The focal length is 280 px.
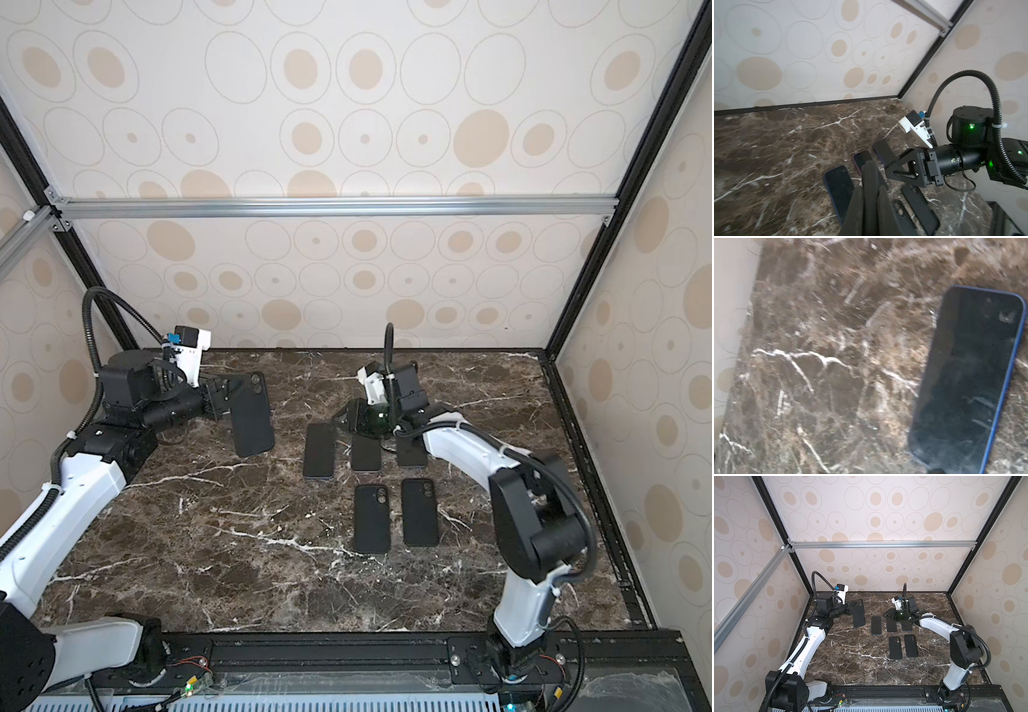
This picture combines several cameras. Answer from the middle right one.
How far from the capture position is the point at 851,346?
0.34 metres

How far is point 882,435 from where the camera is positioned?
0.29 meters

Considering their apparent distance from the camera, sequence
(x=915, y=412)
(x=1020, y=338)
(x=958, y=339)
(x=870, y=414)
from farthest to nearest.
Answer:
(x=870, y=414)
(x=915, y=412)
(x=958, y=339)
(x=1020, y=338)

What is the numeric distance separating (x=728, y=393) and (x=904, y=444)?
0.49 meters

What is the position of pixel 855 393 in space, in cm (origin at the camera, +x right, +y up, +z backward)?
(-1.7, -3.9, -32.7)

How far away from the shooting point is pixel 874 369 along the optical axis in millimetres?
309

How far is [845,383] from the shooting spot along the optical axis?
0.34 metres

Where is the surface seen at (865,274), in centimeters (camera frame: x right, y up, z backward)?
(-0.6, 9.4, -33.2)

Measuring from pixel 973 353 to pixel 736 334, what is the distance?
592 millimetres

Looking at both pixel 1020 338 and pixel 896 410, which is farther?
pixel 896 410

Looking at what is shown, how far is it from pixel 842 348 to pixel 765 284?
0.29 m

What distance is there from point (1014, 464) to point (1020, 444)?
14 mm

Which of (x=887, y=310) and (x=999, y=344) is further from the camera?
(x=887, y=310)

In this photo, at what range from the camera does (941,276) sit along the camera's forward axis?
0.836 feet

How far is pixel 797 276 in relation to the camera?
453mm

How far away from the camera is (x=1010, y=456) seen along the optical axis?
8.05 inches

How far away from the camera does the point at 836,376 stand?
1.165 feet

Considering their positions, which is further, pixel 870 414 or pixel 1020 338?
pixel 870 414

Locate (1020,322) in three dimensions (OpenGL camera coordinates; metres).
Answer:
(0.107, 0.023, -0.192)

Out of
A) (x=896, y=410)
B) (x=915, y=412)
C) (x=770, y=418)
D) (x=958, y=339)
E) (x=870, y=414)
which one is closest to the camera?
(x=958, y=339)

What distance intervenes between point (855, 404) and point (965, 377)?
0.14 m

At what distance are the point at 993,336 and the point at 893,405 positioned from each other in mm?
122

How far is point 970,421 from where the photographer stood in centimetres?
21.9
